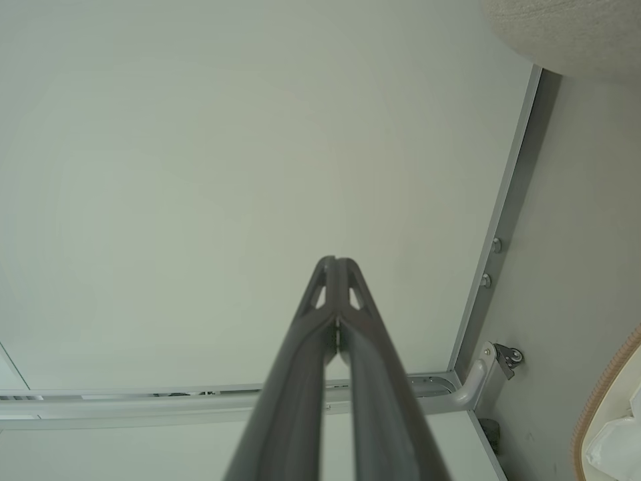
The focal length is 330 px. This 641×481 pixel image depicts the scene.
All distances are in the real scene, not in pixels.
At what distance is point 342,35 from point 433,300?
1.988 ft

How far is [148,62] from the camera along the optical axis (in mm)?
530

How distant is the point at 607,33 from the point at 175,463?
900 millimetres

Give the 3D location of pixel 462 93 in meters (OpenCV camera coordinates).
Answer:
(0.255, -0.263, 0.578)

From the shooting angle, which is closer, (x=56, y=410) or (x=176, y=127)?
(x=176, y=127)

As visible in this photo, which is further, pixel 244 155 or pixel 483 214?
pixel 483 214

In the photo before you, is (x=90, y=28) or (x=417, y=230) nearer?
(x=90, y=28)

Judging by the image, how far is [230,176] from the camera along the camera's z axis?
629 millimetres

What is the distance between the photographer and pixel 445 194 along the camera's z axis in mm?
670

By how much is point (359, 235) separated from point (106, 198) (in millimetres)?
502

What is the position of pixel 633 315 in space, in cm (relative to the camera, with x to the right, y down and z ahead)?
(46.6, 11.2, 46.2)

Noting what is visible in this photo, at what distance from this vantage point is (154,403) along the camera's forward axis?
77.4 cm

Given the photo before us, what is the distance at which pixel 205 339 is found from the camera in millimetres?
800

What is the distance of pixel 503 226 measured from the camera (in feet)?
2.570

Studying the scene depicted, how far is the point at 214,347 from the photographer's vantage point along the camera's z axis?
0.814 m

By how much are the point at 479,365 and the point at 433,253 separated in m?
0.282

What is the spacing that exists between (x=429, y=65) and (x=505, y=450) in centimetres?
88.8

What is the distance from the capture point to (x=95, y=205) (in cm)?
62.4

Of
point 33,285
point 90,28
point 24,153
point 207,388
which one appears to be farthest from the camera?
point 207,388

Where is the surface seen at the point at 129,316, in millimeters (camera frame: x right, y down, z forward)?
(-439, 175, 752)

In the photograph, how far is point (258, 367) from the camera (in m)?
0.854

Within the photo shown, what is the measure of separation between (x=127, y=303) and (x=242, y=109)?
1.641 ft

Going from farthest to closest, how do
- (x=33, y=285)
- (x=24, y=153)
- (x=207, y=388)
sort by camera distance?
1. (x=207, y=388)
2. (x=33, y=285)
3. (x=24, y=153)
